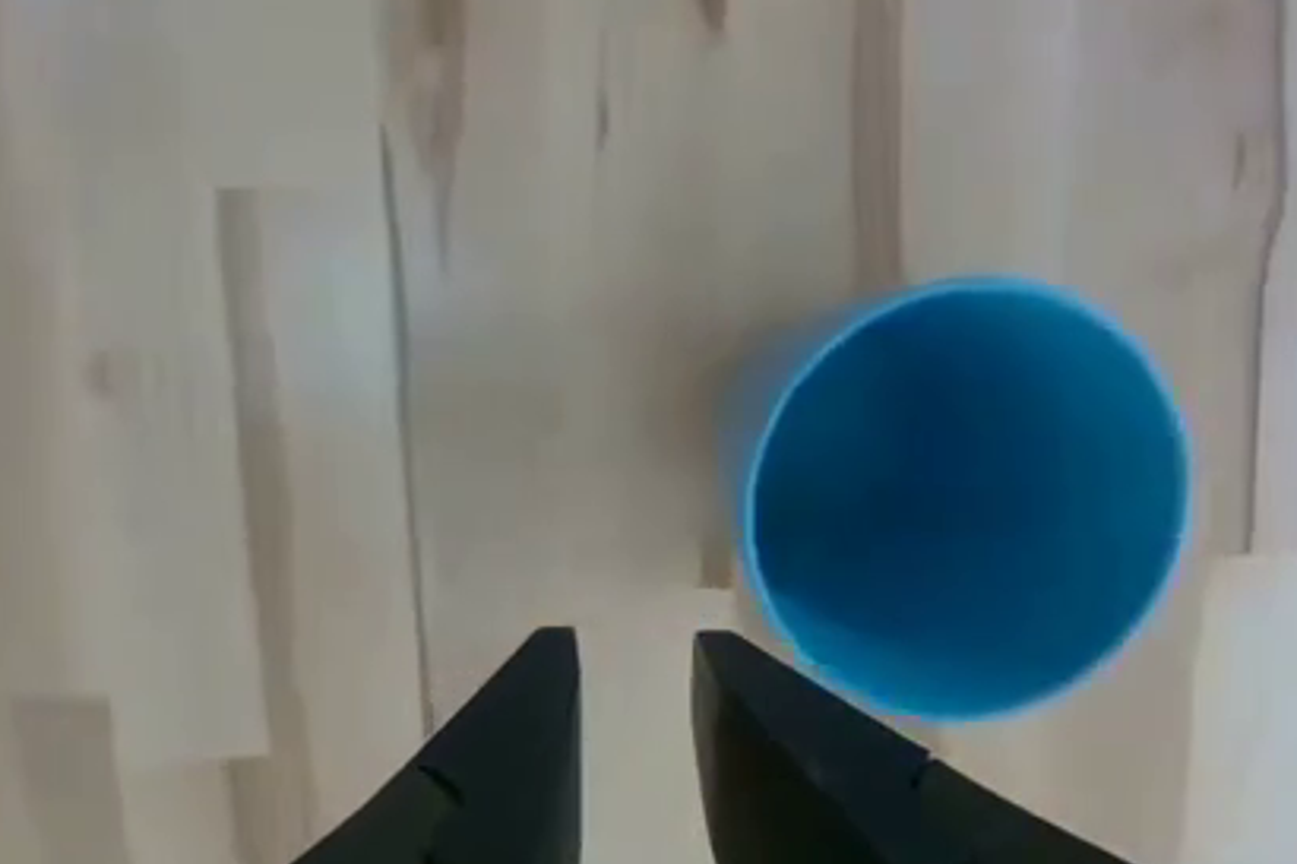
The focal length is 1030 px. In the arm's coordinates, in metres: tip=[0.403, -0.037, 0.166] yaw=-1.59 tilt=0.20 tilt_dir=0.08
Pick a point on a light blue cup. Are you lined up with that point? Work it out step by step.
Light blue cup: pixel (956, 432)
Going straight down, the gripper lands at: (614, 465)
Error right in the picture ≈ 0.083 m
Error up in the picture ≈ 0.013 m
Picture right, in the arm's axes = (cos(yaw), sin(yaw)) = (cos(-1.59), sin(-1.59)) = (-0.019, -1.000)
Picture up, in the arm's axes = (-sin(yaw), cos(yaw)) = (1.000, -0.019)
Move = error right × picture right + error up × picture up = 0.083 × (-0.019, -1.000) + 0.013 × (1.000, -0.019) = (0.011, -0.083) m
New position = tip + move = (0.403, -0.037) + (0.011, -0.083) = (0.414, -0.120) m
Distance to move = √(0.011² + (-0.083)²) = 0.084 m
Lined up (within 0.02 m)? 0.084 ≥ 0.02, so no
